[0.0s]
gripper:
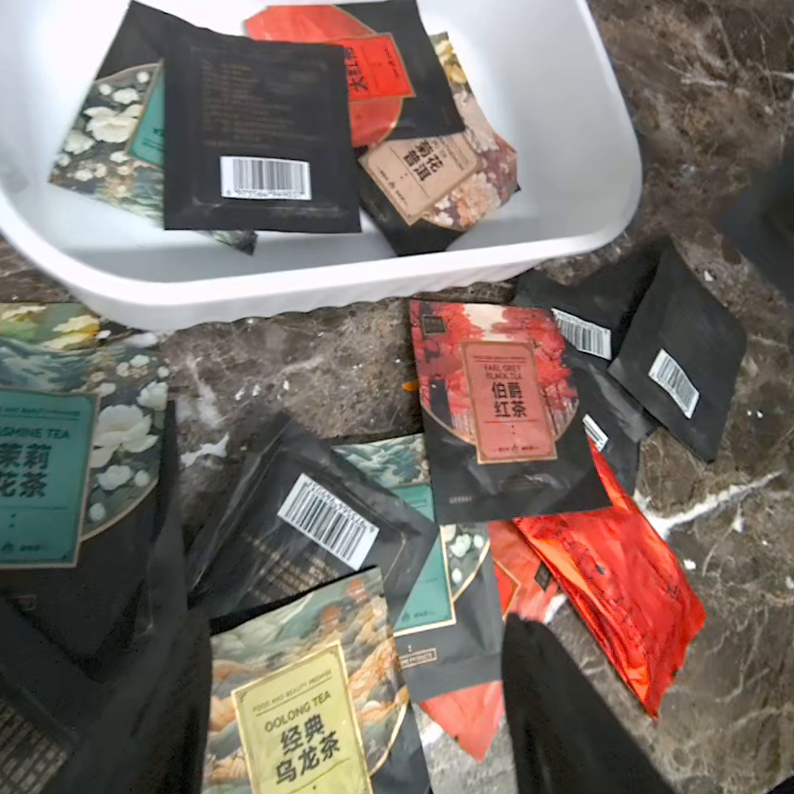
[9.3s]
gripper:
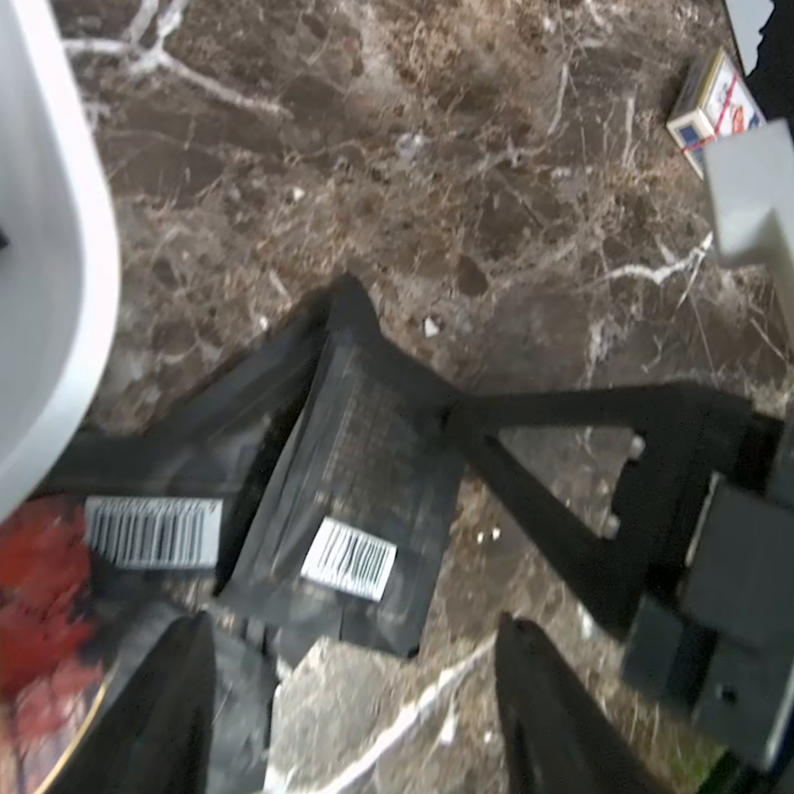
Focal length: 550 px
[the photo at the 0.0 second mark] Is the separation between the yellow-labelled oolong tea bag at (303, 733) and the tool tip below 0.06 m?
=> Nope
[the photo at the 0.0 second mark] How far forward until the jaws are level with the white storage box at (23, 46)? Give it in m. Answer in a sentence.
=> The remaining forward travel before the fingers are even with the white storage box at (23, 46) is 0.164 m.
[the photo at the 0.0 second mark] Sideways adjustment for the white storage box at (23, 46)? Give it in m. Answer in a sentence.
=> The arm's lateral step to align the jaws with the white storage box at (23, 46) is 0.128 m left.
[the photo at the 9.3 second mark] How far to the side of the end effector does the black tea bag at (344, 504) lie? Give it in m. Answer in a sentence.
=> In the left-right direction, the black tea bag at (344, 504) is displaced from the claw by 0.008 m left.
